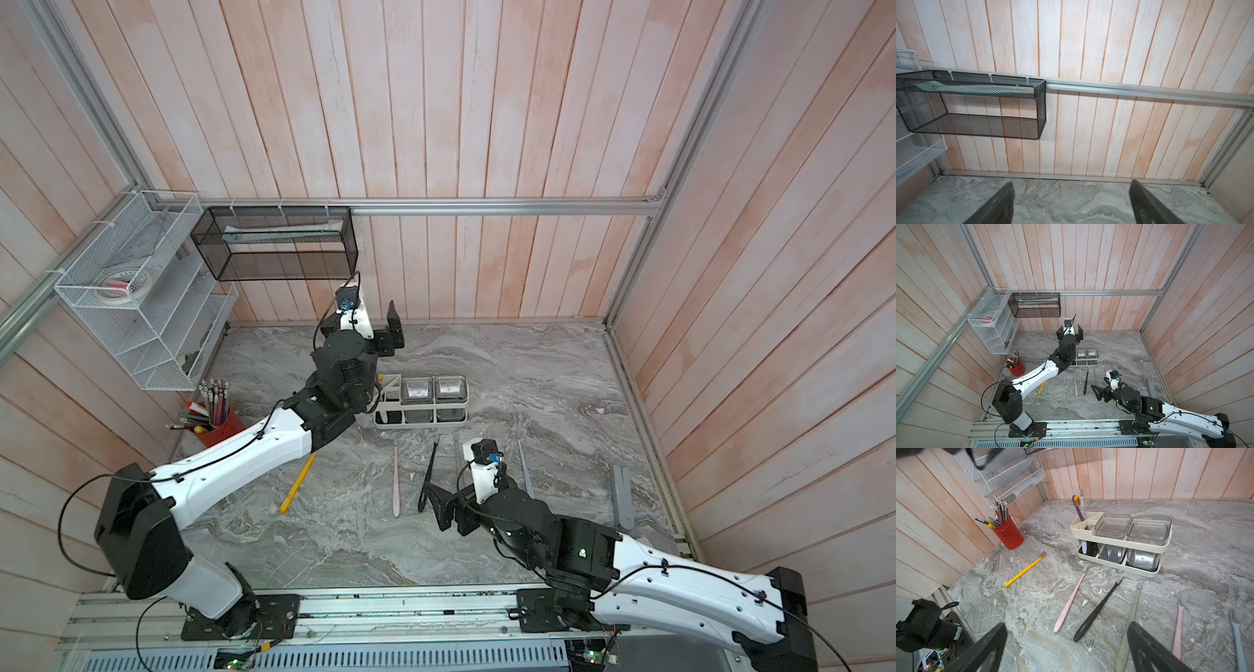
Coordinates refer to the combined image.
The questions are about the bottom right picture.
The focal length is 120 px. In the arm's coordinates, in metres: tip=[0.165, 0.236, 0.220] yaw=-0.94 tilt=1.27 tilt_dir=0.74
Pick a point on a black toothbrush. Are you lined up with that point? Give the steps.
Black toothbrush: pixel (1099, 609)
Where the gripper would land if it went straight down: (1103, 668)
Error right in the image ≈ 0.011 m (measured in the arm's xy plane; from this camera angle, the point appears left of the landing spot)
Error up in the image ≈ 0.103 m
Image right, in the arm's axes = (cos(yaw), sin(yaw)) = (cos(-0.94), sin(-0.94)) = (0.590, -0.808)
Image up, in the arm's axes = (-sin(yaw), cos(yaw)) = (0.808, 0.590)
Move = error right * image right + error up * image up = 0.011 * (0.590, -0.808) + 0.103 * (0.808, 0.590) = (0.090, 0.052) m
New position = tip + move = (0.165, 0.236) + (0.090, 0.052) = (0.255, 0.288) m
Distance to move = sqrt(0.090^2 + 0.052^2) = 0.104 m
Lined up (within 0.02 m)? 0.104 >= 0.02, so no
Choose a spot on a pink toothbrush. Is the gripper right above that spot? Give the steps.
Pink toothbrush: pixel (1070, 601)
Where the gripper would land if it went straight down: (1103, 668)
Error right in the image ≈ -0.061 m
Error up in the image ≈ 0.133 m
Image right, in the arm's axes = (cos(yaw), sin(yaw)) = (cos(-0.94), sin(-0.94)) = (0.590, -0.808)
Image up, in the arm's axes = (-sin(yaw), cos(yaw)) = (0.808, 0.590)
Move = error right * image right + error up * image up = -0.061 * (0.590, -0.808) + 0.133 * (0.808, 0.590) = (0.071, 0.128) m
New position = tip + move = (0.165, 0.236) + (0.071, 0.128) = (0.236, 0.364) m
Distance to move = sqrt(0.071^2 + 0.128^2) = 0.146 m
Lined up (within 0.02 m)? 0.146 >= 0.02, so no
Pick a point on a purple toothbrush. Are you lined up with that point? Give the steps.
Purple toothbrush: pixel (1078, 510)
Where the gripper would land if it went straight down: (1103, 668)
Error right in the image ≈ 0.010 m (measured in the arm's xy plane; from this camera angle, the point appears left of the landing spot)
Error up in the image ≈ 0.296 m
Image right, in the arm's axes = (cos(yaw), sin(yaw)) = (cos(-0.94), sin(-0.94)) = (0.590, -0.808)
Image up, in the arm's axes = (-sin(yaw), cos(yaw)) = (0.808, 0.590)
Move = error right * image right + error up * image up = 0.010 * (0.590, -0.808) + 0.296 * (0.808, 0.590) = (0.245, 0.167) m
New position = tip + move = (0.165, 0.236) + (0.245, 0.167) = (0.410, 0.403) m
Distance to move = sqrt(0.245^2 + 0.167^2) = 0.297 m
Lined up (within 0.02 m)? 0.297 >= 0.02, so no
